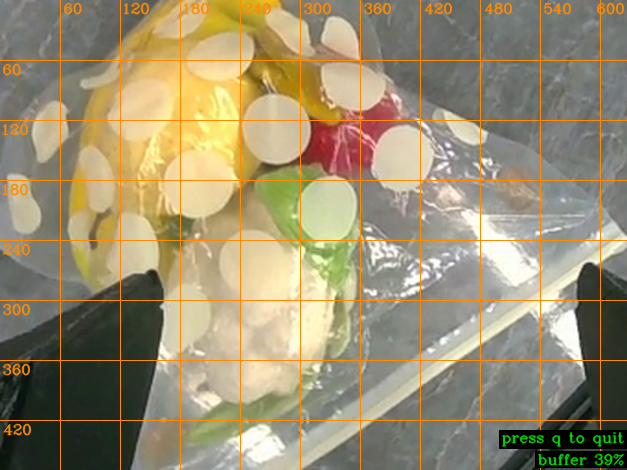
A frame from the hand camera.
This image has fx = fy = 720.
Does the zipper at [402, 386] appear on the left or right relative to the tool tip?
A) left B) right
B
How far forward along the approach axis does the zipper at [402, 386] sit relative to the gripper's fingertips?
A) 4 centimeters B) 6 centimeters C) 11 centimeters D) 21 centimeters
B
